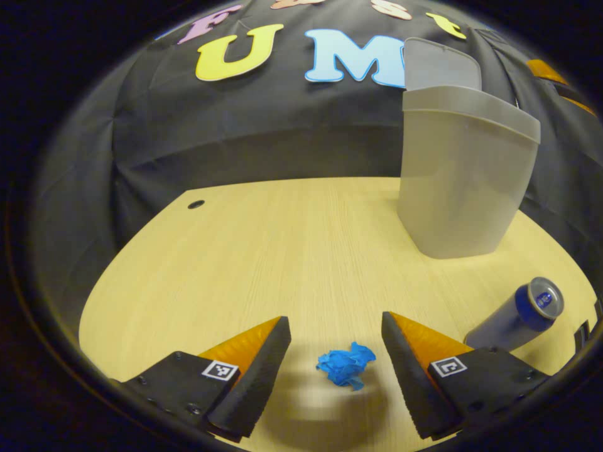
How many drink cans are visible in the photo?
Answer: There is one drink can visible.
Which lies at the greater depth: the surface at (298, 114) or the desktop located at (252, 251)?
Answer: The surface at (298, 114).
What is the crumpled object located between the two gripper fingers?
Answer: A crumpled piece of blue material.
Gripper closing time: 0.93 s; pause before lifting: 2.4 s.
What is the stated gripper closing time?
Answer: The stated gripper closing time is 0.93 s.
Estimate depth: the surface at (488, 231). A rough figure will do.
Answer: 221 millimeters.
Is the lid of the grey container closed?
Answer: No, the lid of the container is open.
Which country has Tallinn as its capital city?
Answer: Tallinn is the capital city of Estonia.
